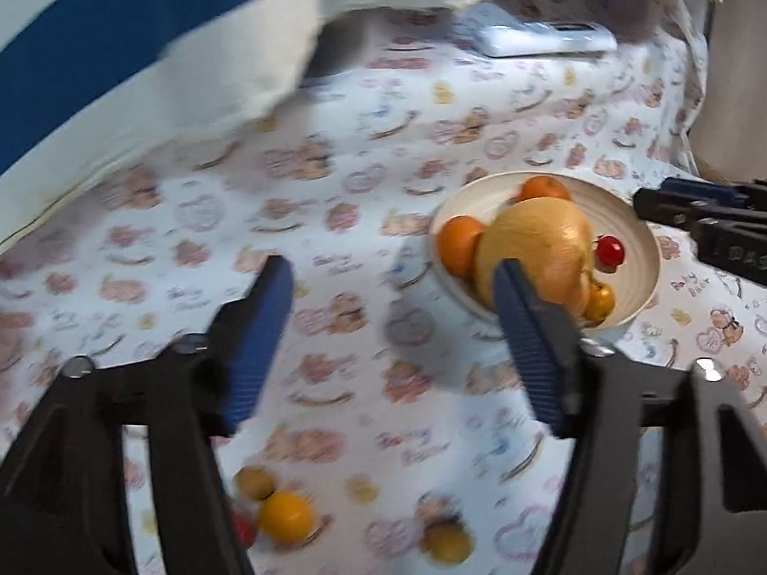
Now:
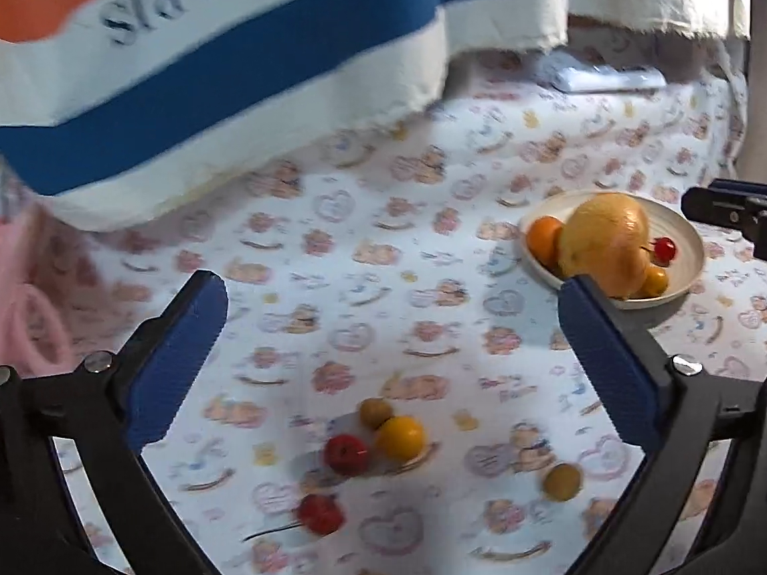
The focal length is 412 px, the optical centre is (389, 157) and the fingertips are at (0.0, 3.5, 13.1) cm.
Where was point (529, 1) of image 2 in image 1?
out of view
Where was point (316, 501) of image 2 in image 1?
out of view
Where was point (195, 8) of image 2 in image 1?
out of view
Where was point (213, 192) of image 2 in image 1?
[61, 213]
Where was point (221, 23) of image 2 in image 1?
[35, 10]
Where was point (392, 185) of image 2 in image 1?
[266, 185]
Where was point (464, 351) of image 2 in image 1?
[361, 396]
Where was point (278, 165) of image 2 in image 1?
[127, 172]
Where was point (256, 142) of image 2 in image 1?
[88, 157]
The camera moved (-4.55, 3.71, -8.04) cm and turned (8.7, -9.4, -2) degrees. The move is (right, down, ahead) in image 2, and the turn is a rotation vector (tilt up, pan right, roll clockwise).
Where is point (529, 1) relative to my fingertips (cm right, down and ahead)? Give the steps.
Same point in image 1: out of view, so can't triangulate
Depth by eye ≈ 29.2 cm
Right of the camera ≈ 10.9 cm
Down from the camera ≈ -12.2 cm
Offset = (right, down, depth) − fingertips = (10.9, -12.2, 29.2) − (0.0, 3.5, 13.1) = (10.9, -15.7, 16.1) cm
Between the fingers? no
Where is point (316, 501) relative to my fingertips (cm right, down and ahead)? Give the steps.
Same point in image 1: out of view, so can't triangulate
Depth by eye ≈ 16.1 cm
Right of the camera ≈ -3.9 cm
Down from the camera ≈ 18.5 cm
Offset = (right, down, depth) − fingertips = (-3.9, 18.5, 16.1) − (0.0, 3.5, 13.1) = (-3.9, 15.0, 3.0) cm
Between the fingers? no
